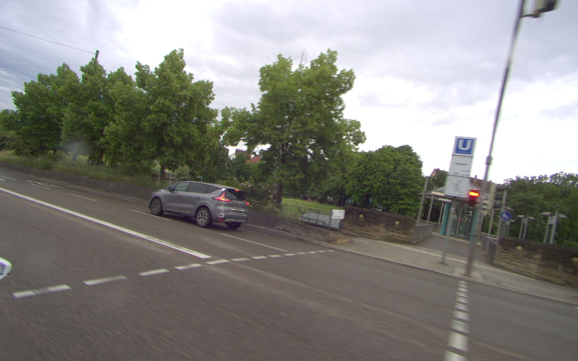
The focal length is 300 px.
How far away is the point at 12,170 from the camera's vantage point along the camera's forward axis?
104ft

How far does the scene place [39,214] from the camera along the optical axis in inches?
328

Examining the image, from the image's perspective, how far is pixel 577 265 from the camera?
11658mm

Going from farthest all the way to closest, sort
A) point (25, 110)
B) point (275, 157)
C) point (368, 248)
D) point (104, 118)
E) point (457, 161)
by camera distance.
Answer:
point (25, 110) → point (104, 118) → point (275, 157) → point (368, 248) → point (457, 161)

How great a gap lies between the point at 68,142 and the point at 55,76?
1254 cm

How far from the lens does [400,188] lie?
71.0m

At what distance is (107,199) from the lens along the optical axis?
1789 cm

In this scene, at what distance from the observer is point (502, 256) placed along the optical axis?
13.7 m

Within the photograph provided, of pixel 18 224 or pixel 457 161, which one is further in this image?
pixel 457 161

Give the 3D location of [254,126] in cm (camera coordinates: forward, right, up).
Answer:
(1417, -171, 284)

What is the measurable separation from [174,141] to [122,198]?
16.5 ft

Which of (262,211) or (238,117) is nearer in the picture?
(238,117)

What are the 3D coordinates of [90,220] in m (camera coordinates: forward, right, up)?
(8.55, -5.74, -0.87)

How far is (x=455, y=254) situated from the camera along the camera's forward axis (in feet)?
50.6

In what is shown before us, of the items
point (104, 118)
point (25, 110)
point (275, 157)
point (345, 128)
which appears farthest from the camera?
point (25, 110)

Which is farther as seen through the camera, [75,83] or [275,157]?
[75,83]

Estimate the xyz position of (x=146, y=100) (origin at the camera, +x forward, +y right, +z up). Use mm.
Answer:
(18284, -8866, 5231)

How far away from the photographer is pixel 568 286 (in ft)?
38.3

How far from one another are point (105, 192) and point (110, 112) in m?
6.95

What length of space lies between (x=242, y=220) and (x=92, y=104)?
66.1 feet

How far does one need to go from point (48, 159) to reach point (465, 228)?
40147 millimetres

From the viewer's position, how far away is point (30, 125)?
28.9m

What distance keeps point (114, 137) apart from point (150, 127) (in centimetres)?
391
